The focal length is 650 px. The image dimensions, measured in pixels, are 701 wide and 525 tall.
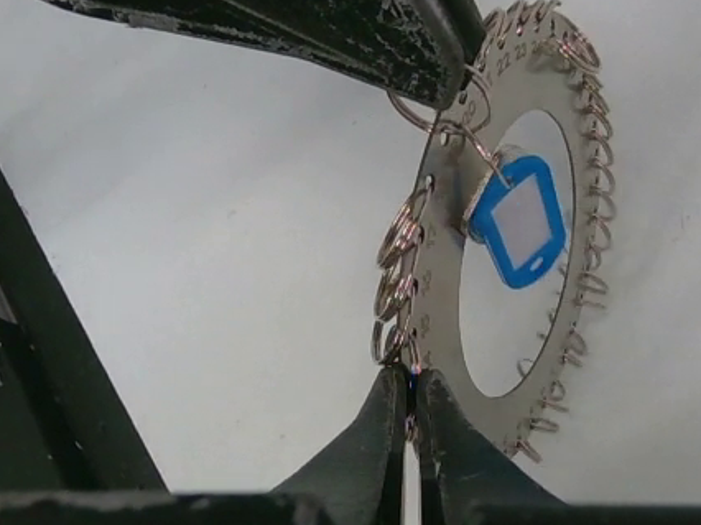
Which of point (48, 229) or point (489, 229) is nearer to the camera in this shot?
point (489, 229)

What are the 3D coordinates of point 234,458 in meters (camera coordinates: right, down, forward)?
(-0.052, 0.089, 0.292)

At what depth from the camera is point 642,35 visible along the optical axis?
307 mm

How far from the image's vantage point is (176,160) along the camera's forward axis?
1.198 feet

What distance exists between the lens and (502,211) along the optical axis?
15.5cm

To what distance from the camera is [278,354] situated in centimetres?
30.4

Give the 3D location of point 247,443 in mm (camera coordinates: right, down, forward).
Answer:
(-46, 82, 292)

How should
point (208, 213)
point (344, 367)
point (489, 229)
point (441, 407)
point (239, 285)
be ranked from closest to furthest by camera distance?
point (441, 407) < point (489, 229) < point (344, 367) < point (239, 285) < point (208, 213)

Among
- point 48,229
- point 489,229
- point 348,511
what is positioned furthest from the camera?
point 48,229

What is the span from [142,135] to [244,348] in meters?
0.147

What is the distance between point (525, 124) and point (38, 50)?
0.361 metres

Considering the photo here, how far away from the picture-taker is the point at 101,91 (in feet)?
1.321

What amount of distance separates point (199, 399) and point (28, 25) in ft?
0.942

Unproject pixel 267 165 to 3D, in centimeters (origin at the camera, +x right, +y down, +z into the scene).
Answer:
(-4.2, -5.0, 34.6)

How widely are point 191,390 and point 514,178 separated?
0.211 m

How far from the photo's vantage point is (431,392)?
122 mm

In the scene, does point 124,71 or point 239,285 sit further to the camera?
point 124,71

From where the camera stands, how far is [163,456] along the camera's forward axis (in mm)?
303

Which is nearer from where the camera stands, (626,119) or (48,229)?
(626,119)

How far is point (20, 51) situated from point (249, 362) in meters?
0.273

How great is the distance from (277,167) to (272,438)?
139 millimetres

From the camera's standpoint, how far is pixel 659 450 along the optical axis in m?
0.237

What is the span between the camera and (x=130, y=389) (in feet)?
1.058
